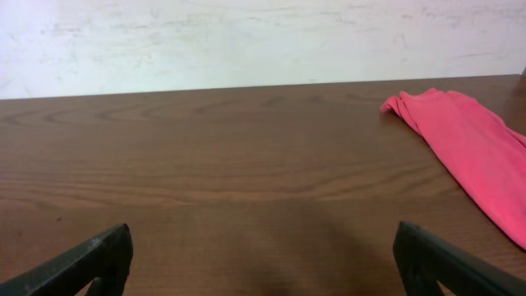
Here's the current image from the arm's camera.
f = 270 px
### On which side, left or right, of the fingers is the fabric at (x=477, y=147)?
For the fabric at (x=477, y=147), it's right.

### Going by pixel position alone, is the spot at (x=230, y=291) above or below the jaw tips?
In the frame, the spot at (x=230, y=291) is below the jaw tips.

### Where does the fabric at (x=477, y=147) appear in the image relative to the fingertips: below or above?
In the image, the fabric at (x=477, y=147) is above the fingertips.

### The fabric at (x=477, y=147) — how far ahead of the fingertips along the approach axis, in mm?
The fabric at (x=477, y=147) is 247 millimeters ahead.

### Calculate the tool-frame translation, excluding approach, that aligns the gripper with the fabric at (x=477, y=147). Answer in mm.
It's 285 millimeters to the right and 74 millimeters down in the gripper's frame.

